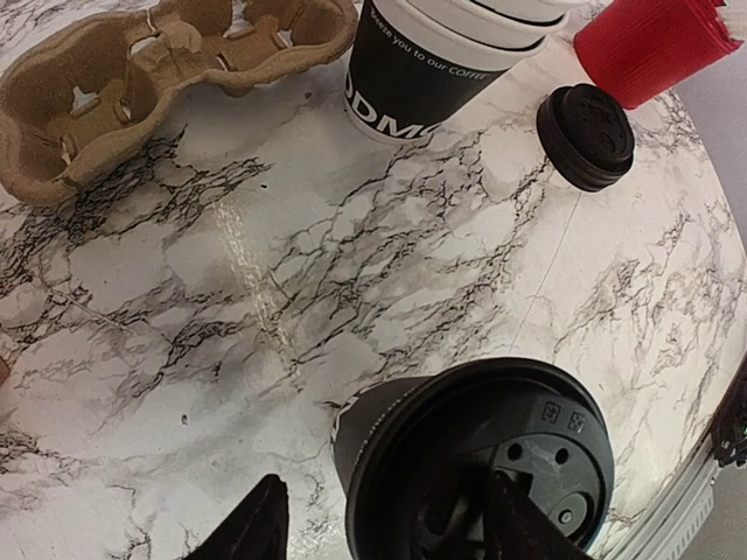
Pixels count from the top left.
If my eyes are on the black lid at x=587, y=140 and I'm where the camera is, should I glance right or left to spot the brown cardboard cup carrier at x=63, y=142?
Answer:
left
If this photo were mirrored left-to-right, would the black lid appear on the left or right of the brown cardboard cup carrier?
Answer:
left
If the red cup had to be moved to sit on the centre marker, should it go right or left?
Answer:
left
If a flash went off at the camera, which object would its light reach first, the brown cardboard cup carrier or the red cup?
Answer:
the brown cardboard cup carrier
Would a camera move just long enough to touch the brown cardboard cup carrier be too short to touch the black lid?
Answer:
yes
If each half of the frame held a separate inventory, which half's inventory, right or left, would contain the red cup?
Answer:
right
